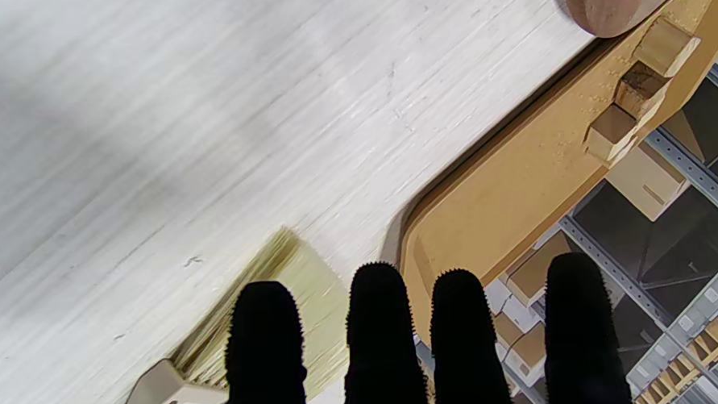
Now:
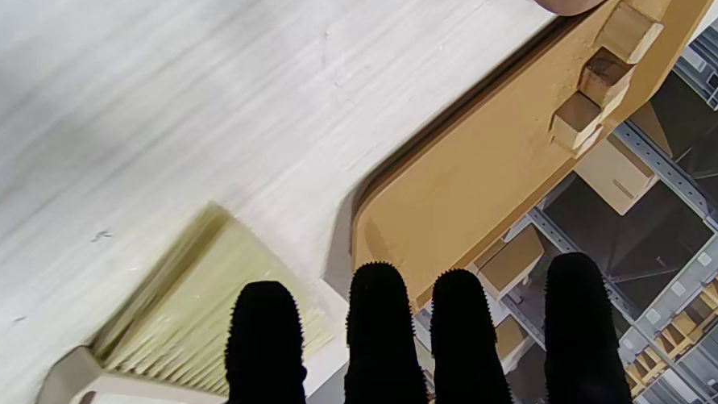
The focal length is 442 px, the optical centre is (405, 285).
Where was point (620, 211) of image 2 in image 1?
[651, 217]
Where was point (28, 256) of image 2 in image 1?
[132, 282]
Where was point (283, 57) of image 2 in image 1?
[354, 96]
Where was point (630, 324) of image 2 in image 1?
[662, 331]
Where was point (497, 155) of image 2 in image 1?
[534, 169]
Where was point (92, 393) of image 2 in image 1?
[174, 403]
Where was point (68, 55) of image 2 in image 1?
[183, 109]
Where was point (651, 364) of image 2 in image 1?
[684, 372]
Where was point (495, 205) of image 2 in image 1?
[529, 215]
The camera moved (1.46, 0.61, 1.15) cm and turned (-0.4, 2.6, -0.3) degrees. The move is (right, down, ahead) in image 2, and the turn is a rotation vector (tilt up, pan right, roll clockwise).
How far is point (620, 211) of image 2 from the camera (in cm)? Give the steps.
Same point in image 1: (651, 217)
Lens distortion: small
Corrected for the turn = (651, 217) rotated by (0.4, -2.6, 0.3) degrees = (626, 217)
Disparity in x = 626 - 620 = 6 px, too small to triangulate
Depth ≈ 59.6 cm
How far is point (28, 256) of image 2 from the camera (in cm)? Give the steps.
Same point in image 1: (132, 282)
Lens distortion: small
Corrected for the turn = (132, 282) rotated by (0.4, -2.6, 0.3) degrees = (103, 277)
Disparity in x = 103 - 28 = 75 px
Pixels from centre = 103 - 405 = -302 px
Depth = (focal length × move right - pixels from centre × move ahead) / disparity = (442 × 1.46 - (-302) × 1.15) / 75 = (645.32 - (-347.3)) / 75 = 992.62 / 75 = 13.2 cm
